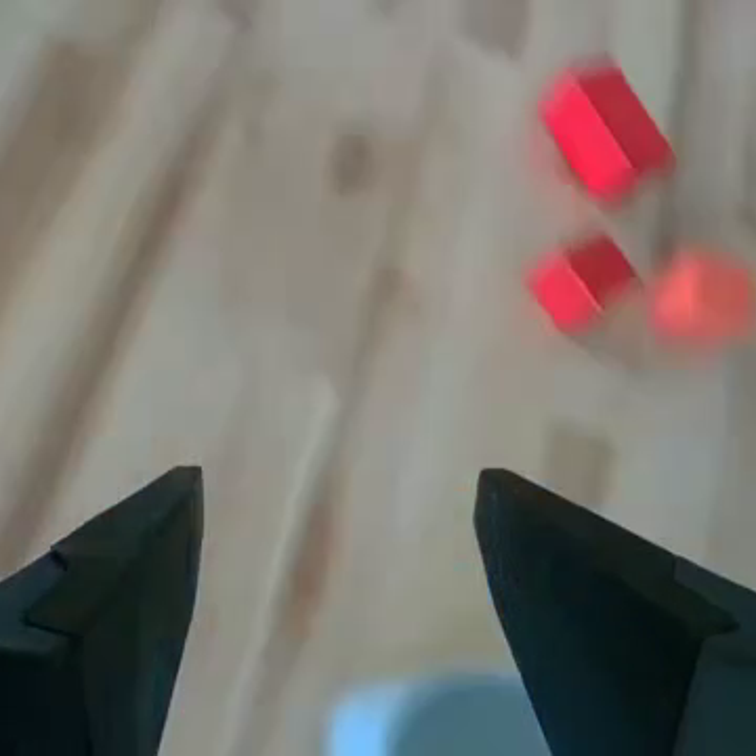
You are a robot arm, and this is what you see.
(1) In the camera image, which way does the gripper travel when it goes straight from the small red cube seen at x=582, y=276 over to the orange cube seen at x=702, y=305: right or left?
Solution: Right.
(2) Would the orange cube seen at x=702, y=305 be right of centre in a horizontally flipped copy of this image?
Solution: No.
